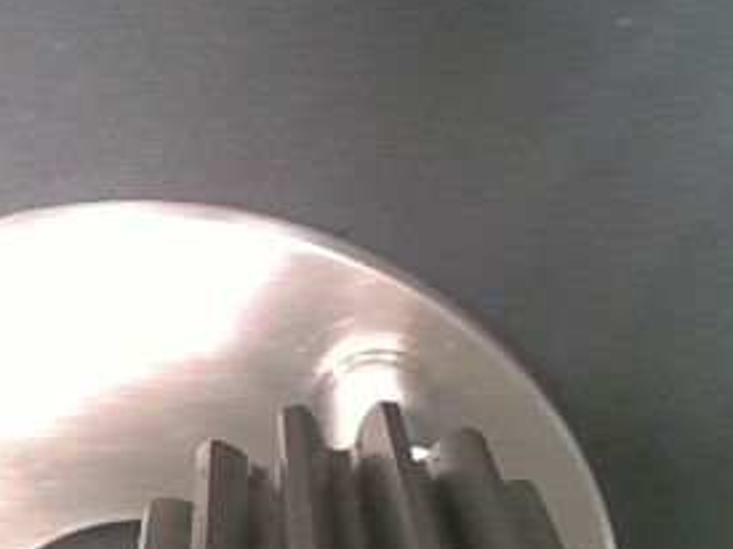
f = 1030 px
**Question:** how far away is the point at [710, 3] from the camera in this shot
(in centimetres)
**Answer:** The point at [710, 3] lies at roughly 13.0 centimetres from the camera.

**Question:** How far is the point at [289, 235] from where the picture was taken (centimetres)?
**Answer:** Measured from the camera, the point at [289, 235] is 12.8 centimetres away.

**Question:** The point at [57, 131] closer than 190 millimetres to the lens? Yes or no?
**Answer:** yes

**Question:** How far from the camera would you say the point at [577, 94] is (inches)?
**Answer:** The point at [577, 94] is at a depth of 5.2 inches.

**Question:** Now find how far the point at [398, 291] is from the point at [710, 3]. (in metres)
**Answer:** distance from the point at [710, 3] to the point at [398, 291] is roughly 0.051 metres

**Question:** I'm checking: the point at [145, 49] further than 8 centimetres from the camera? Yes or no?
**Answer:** yes

